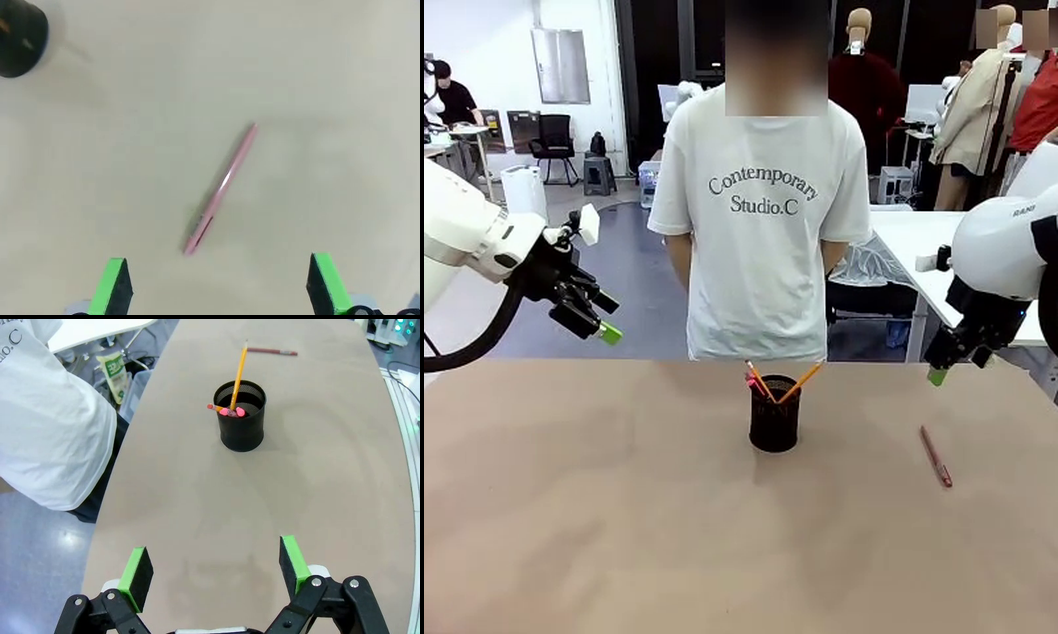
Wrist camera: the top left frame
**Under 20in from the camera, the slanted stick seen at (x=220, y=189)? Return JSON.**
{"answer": true}

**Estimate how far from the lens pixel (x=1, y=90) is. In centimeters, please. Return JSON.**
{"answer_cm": 30.4}

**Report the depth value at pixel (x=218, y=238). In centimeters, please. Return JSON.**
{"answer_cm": 32.0}

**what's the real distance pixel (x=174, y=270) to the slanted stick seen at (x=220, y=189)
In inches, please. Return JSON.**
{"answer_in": 3.8}

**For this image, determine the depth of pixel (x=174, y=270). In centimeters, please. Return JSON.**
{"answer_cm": 32.3}

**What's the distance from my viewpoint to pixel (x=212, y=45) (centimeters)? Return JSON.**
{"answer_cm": 30.3}

